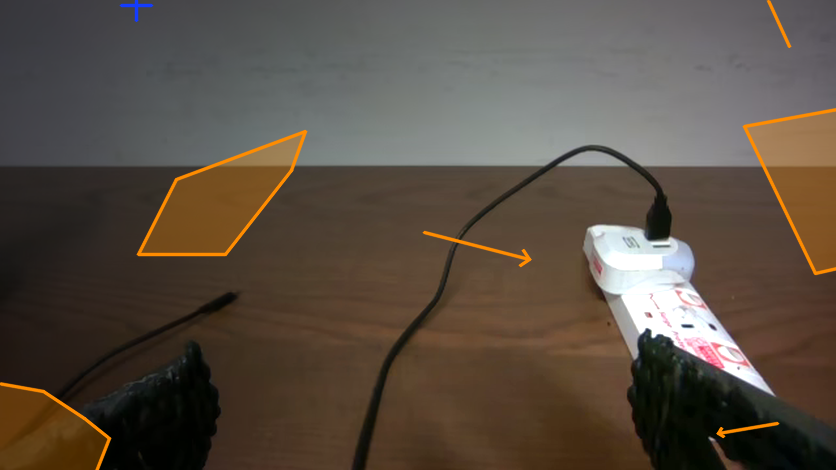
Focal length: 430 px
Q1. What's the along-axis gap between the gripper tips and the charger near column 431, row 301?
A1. 23.7 cm

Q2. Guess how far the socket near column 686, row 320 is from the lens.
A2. 29.7 cm

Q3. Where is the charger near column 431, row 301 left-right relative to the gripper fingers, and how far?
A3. Right: 1.3 cm

